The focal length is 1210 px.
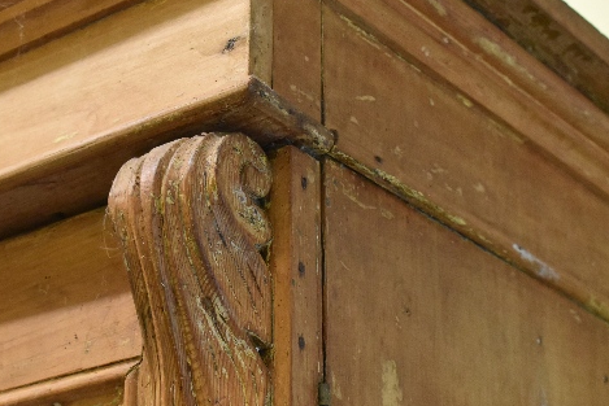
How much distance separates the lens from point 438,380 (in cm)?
68

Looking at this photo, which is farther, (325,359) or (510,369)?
(510,369)

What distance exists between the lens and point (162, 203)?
593 millimetres

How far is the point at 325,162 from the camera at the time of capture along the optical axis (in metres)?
0.66

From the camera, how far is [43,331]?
0.70 metres

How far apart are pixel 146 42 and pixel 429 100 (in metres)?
0.18

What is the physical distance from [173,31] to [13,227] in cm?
18

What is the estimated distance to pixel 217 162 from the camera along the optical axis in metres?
0.59

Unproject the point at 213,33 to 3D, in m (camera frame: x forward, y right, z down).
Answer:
(0.64, -0.05, -0.09)

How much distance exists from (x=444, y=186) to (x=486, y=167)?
0.06m

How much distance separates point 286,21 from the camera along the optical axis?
2.15ft

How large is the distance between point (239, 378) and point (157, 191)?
0.10 meters

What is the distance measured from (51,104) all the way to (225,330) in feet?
0.65

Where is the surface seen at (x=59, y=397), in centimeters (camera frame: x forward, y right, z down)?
(67, -14, 11)

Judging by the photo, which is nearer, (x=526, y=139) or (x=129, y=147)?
(x=129, y=147)

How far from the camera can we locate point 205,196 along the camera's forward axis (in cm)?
59

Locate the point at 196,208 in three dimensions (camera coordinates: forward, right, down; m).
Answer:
(0.58, -0.05, 0.00)

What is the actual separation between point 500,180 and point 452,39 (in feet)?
0.33

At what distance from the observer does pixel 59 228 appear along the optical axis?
73 cm

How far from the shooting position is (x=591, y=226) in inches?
35.2

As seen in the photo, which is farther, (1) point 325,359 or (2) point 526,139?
(2) point 526,139
